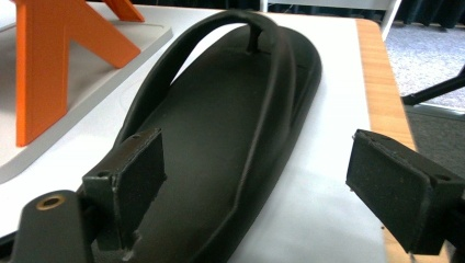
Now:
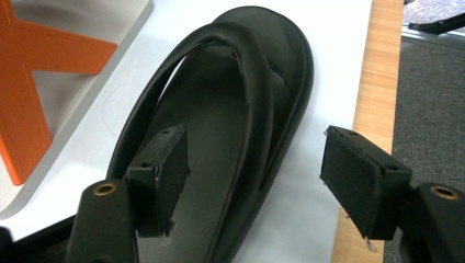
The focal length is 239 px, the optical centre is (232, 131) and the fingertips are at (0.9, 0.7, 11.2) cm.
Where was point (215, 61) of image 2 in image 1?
[231, 55]
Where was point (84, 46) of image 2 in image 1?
[116, 38]
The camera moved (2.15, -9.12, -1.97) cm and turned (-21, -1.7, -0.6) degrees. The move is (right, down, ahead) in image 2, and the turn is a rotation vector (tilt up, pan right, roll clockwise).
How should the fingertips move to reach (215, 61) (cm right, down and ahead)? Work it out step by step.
Same point in image 1: (231, 55)
Lens distortion: small
Without the rotation = (231, 55) rotated by (21, 1.7, 0.6) degrees = (240, -60)
Parallax in y = -60 - 61 = -121 px
Pixels from centre = -60 - 131 = -191 px
Depth = (focal length · move down - pixels from centre · move ahead) / parallax = (239 · (-9.12) - (-191) · (-1.97)) / (-121) = (-2179.68 - 376.27) / (-121) = -2555.95 / (-121) = 21.1 cm
Right of the camera = (x - centre x) · depth / focal length = (215 - 232) · 21.1 / 239 = -1.5 cm
Down from the camera = (y - centre y) · depth / focal length = (61 - 131) · 21.1 / 239 = -6.2 cm
Offset = (right, down, depth) - fingertips = (-1.5, -6.2, 21.1) - (0.9, 0.7, 11.2) = (-2.4, -6.9, 9.9) cm
Between the fingers? no
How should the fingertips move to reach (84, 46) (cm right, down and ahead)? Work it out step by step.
Same point in image 1: (116, 38)
Lens distortion: small
Without the rotation = (116, 38) rotated by (21, 1.7, 0.6) degrees = (98, -85)
Parallax in y = -85 - 46 = -131 px
Pixels from centre = -85 - 131 = -216 px
Depth = (focal length · move down - pixels from centre · move ahead) / parallax = (239 · (-9.12) - (-216) · (-1.97)) / (-131) = (-2179.68 - 425.52) / (-131) = -2605.2 / (-131) = 19.9 cm
Right of the camera = (x - centre x) · depth / focal length = (84 - 232) · 19.9 / 239 = -12.3 cm
Down from the camera = (y - centre y) · depth / focal length = (46 - 131) · 19.9 / 239 = -7.1 cm
Offset = (right, down, depth) - fingertips = (-12.3, -7.1, 19.9) - (0.9, 0.7, 11.2) = (-13.2, -7.8, 8.7) cm
Between the fingers? no
